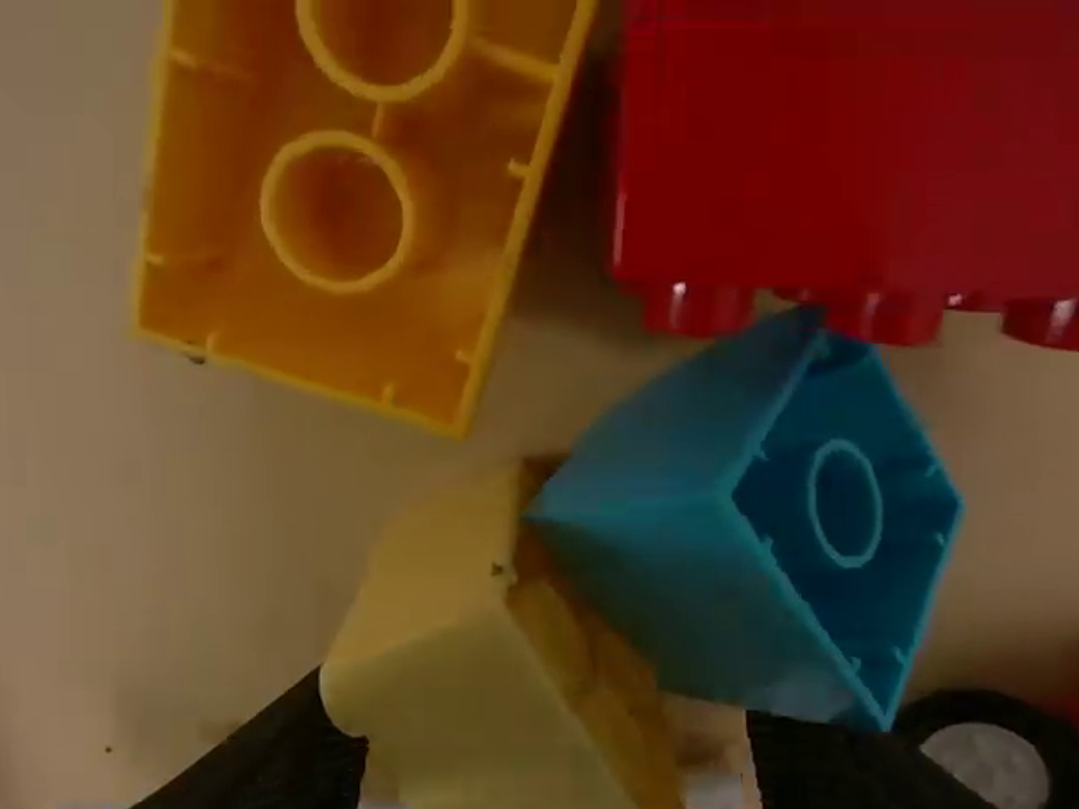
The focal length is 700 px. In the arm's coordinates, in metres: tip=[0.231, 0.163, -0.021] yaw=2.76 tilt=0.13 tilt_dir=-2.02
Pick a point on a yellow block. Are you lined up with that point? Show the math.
Yellow block: at (509, 715)
Spot straight below the gripper: (561, 689)
Gap right in the picture ~ -0.005 m
Gap up in the picture ~ 0.018 m (as if seen from straight overhead; perspective puts the point's pixel below the landing spot)
Picture right, in the arm's axes = (cos(yaw), sin(yaw)) = (cos(2.76), sin(2.76)) = (-0.928, 0.372)
Picture up, in the arm's axes = (-sin(yaw), cos(yaw)) = (-0.372, -0.928)
Move = gap right * picture right + gap up * picture up = -0.005 * (-0.928, 0.372) + 0.018 * (-0.372, -0.928) = (-0.002, -0.019) m
New position = tip + move = (0.231, 0.163) + (-0.002, -0.019) = (0.229, 0.144) m
Distance to move = sqrt((-0.002)**2 + (-0.019)**2) = 0.019 m
Lined up (within 0.02 m)? 0.019 < 0.02, so yes
